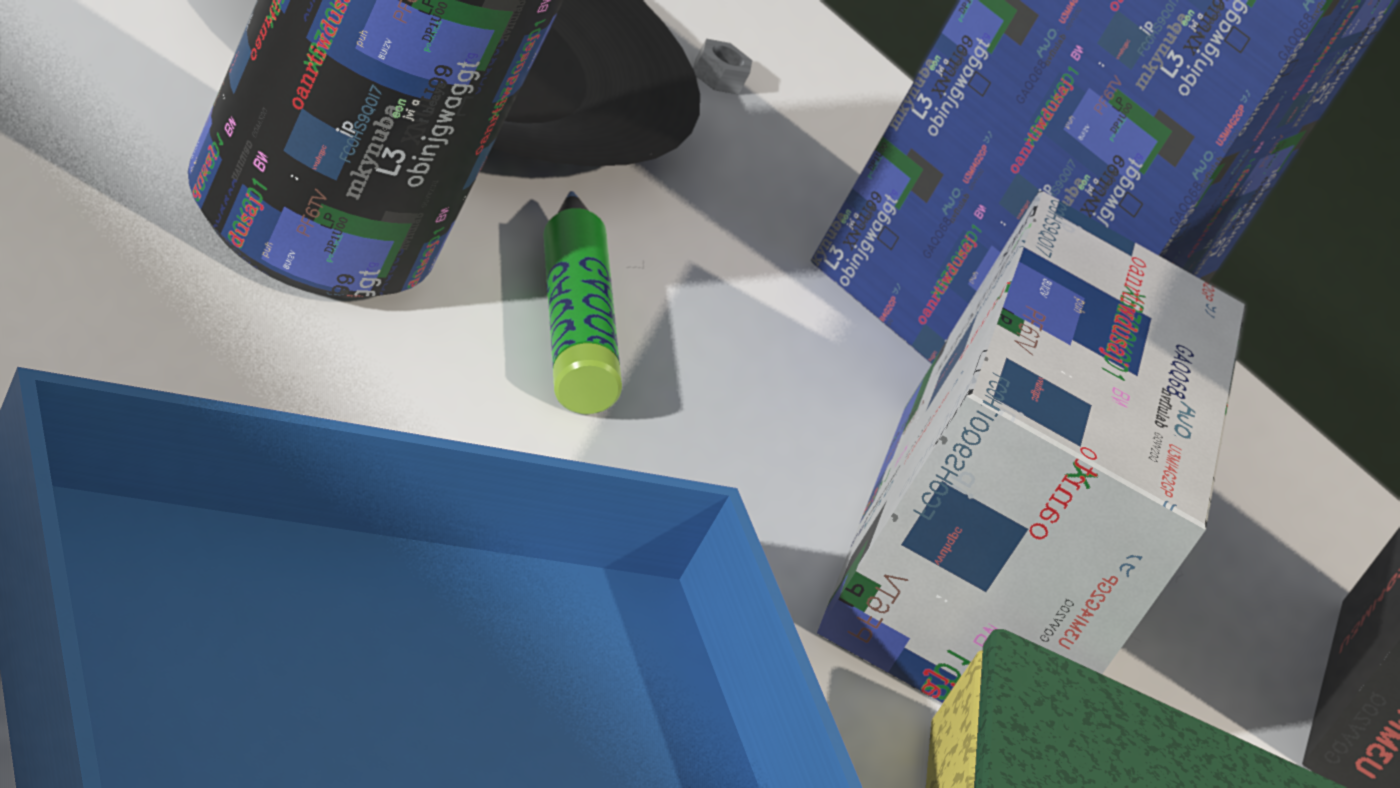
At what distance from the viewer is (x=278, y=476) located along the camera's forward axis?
0.61 metres

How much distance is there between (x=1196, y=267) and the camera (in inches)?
31.35

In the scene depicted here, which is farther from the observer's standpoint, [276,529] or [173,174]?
[173,174]

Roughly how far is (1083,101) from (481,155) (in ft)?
0.56

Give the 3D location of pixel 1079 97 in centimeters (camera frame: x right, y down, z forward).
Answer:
(10.1, -7.9, 75.7)

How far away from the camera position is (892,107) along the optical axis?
36.36 inches

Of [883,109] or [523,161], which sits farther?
[883,109]

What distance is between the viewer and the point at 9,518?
1.845 feet

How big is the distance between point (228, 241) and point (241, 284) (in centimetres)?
1.1

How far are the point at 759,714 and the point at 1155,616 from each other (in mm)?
167

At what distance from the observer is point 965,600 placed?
0.66 m

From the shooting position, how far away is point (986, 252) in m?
0.79

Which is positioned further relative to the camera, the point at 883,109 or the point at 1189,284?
the point at 883,109

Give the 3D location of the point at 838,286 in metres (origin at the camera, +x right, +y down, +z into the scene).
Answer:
(0.040, -0.031, 0.815)

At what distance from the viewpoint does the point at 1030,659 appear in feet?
2.13

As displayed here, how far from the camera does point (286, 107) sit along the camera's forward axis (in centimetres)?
66.6

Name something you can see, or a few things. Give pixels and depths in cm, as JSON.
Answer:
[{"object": "box", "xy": [1044, 459], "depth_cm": 64.1}]

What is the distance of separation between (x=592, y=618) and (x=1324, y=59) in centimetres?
25.9
